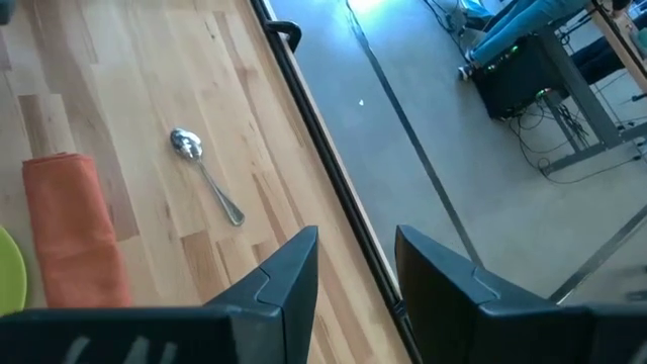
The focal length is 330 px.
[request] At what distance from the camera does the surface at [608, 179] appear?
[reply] 3.23 m.
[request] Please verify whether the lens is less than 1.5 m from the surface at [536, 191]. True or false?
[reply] False.
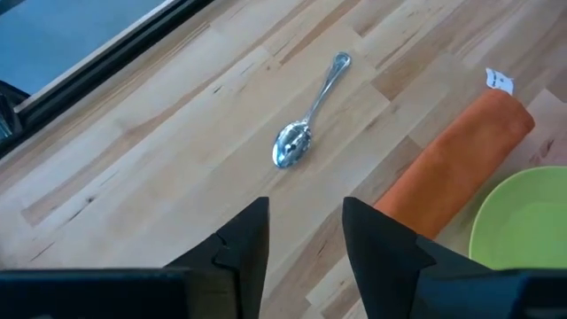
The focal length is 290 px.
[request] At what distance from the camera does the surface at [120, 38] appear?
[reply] 0.36 m.
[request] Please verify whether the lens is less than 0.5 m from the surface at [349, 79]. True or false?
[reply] True.
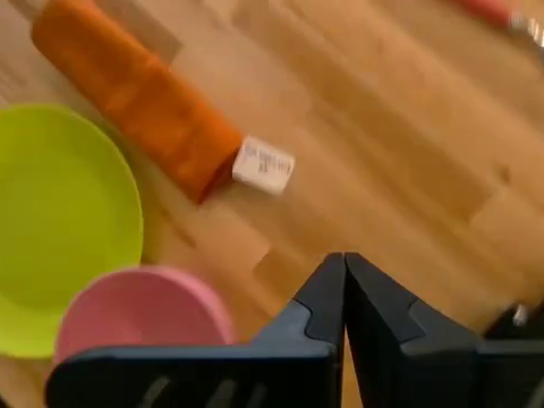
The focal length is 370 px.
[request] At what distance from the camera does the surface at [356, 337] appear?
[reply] 0.09 m.
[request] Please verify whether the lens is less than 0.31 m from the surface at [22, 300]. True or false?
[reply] False.
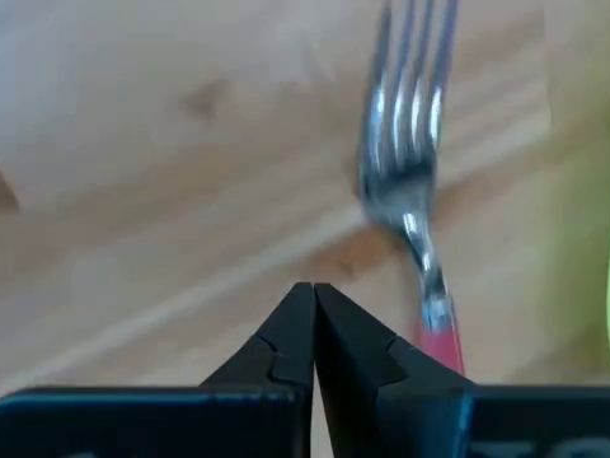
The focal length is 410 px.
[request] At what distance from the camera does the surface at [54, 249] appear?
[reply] 0.10 m.
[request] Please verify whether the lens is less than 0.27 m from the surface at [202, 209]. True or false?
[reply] True.
